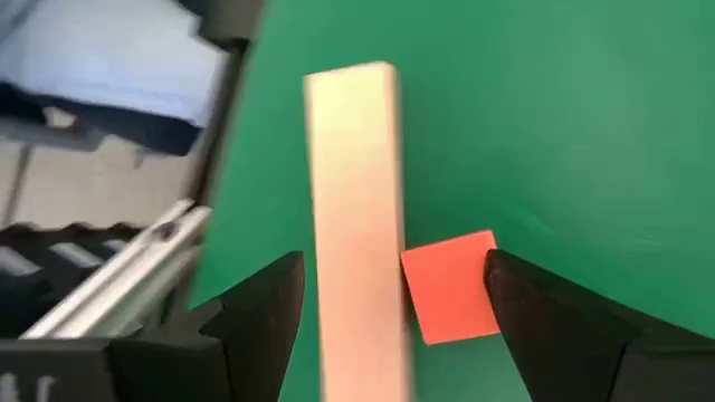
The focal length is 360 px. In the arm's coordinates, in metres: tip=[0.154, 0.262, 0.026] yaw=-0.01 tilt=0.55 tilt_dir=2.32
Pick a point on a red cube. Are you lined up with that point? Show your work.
Red cube: at (449, 287)
Where the gripper would land: (400, 261)
Offset right in the image ≈ 0.015 m
Offset up in the image ≈ -0.007 m
Image right, in the arm's axes = (cos(yaw), sin(yaw)) = (cos(-0.01), sin(-0.01)) = (1.000, -0.010)
Image up, in the arm's axes = (-sin(yaw), cos(yaw)) = (0.010, 1.000)
Move = offset right * image right + offset up * image up = 0.015 * (1.000, -0.010) + (-0.007) * (0.010, 1.000) = (0.015, -0.007) m
Goal = tip + move = (0.154, 0.262) + (0.015, -0.007) = (0.169, 0.255) m
Distance to move = sqrt(0.015^2 + (-0.007)^2) = 0.017 m
Lined up (within 0.02 m)? 0.017 < 0.02, so yes
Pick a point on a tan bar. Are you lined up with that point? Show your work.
Tan bar: at (352, 223)
Where the gripper would land: (400, 261)
Offset right in the image ≈ -0.016 m
Offset up in the image ≈ 0.013 m
Image right, in the arm's axes = (cos(yaw), sin(yaw)) = (cos(-0.01), sin(-0.01)) = (1.000, -0.010)
Image up, in the arm's axes = (-sin(yaw), cos(yaw)) = (0.010, 1.000)
Move = offset right * image right + offset up * image up = -0.016 * (1.000, -0.010) + 0.013 * (0.010, 1.000) = (-0.016, 0.013) m
Goal = tip + move = (0.154, 0.262) + (-0.016, 0.013) = (0.138, 0.275) m
Distance to move = sqrt((-0.016)^2 + 0.013^2) = 0.021 m
Lined up (within 0.02 m)? 0.021 >= 0.02, so no
